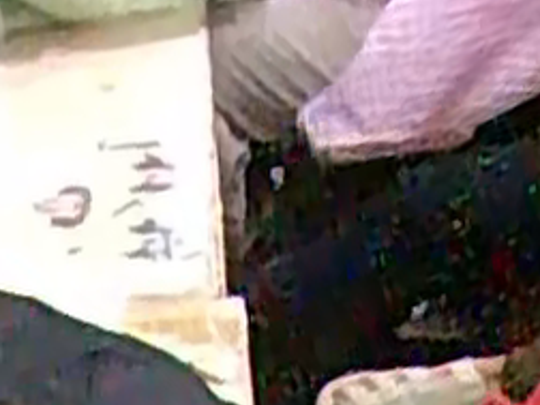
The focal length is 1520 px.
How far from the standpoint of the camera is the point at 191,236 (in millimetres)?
802

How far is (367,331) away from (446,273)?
0.377ft

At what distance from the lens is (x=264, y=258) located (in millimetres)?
1646

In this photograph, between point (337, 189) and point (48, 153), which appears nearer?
point (48, 153)

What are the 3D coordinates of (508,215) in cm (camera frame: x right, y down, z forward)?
(27.1, 1.4, 173.1)

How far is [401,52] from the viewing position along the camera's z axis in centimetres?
142.6

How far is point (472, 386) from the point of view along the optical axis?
1357 mm

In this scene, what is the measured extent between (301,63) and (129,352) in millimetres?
1101

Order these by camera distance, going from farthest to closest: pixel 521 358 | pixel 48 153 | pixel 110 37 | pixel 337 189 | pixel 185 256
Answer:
pixel 337 189 > pixel 521 358 > pixel 110 37 > pixel 48 153 > pixel 185 256

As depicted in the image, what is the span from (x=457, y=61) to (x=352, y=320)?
418mm

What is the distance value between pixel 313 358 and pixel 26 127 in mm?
886

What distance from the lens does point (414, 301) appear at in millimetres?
1791

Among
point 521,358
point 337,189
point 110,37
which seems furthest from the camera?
point 337,189

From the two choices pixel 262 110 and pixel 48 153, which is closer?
pixel 48 153

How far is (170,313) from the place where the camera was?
695 millimetres

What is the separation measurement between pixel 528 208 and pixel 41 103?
2.898 feet

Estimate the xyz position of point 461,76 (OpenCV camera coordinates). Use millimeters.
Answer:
(187, -123, 1480)

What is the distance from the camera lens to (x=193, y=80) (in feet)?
3.515

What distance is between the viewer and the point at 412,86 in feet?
4.837

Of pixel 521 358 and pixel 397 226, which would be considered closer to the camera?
pixel 521 358

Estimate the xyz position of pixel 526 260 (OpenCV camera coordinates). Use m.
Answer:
(0.303, 0.068, 1.808)

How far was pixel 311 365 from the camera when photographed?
69.19 inches

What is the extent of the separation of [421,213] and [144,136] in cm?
76.5
